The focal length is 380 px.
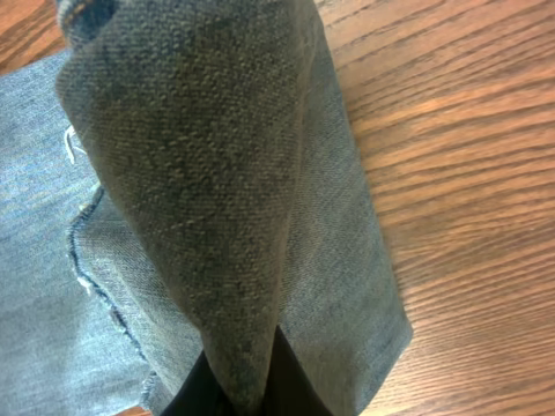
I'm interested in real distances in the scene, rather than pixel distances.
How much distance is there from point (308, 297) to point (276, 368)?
85 mm

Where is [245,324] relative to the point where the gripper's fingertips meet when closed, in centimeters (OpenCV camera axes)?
(0.1, -1.0, -1.7)

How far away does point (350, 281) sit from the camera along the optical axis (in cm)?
16.8

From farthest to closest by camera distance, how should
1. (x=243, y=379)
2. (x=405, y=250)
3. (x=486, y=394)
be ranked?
1. (x=486, y=394)
2. (x=405, y=250)
3. (x=243, y=379)

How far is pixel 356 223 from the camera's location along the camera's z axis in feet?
0.547

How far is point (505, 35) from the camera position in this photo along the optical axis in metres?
0.157

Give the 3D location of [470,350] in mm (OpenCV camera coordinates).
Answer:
(101, 75, 206)

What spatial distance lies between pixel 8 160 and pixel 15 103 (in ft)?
0.097

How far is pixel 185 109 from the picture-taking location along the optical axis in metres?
0.075

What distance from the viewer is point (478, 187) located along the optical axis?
177mm

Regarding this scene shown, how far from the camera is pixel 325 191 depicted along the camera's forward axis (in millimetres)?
153

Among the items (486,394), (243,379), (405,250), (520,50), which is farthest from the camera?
(486,394)

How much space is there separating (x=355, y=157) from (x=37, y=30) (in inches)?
6.05

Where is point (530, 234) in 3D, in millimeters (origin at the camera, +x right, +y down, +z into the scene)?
(117, 12, 184)

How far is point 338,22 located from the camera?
0.513 ft

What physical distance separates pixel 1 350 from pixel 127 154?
0.218 m

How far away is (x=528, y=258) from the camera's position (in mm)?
188

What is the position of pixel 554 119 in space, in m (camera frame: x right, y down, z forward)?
(0.116, -0.037, 0.167)

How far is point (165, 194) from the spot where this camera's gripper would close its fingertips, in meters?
0.043

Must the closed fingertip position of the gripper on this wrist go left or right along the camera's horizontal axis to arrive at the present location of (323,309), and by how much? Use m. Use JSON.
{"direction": "right", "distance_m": 0.027}

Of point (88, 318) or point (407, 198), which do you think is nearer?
point (407, 198)

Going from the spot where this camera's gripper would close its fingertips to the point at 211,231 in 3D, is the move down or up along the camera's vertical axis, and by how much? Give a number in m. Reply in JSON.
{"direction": "up", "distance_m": 0.029}

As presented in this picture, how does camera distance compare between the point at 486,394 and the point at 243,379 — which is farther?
the point at 486,394

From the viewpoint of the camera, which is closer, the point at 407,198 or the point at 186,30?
the point at 186,30

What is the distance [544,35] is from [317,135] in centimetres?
9.9

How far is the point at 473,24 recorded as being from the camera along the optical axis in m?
0.156
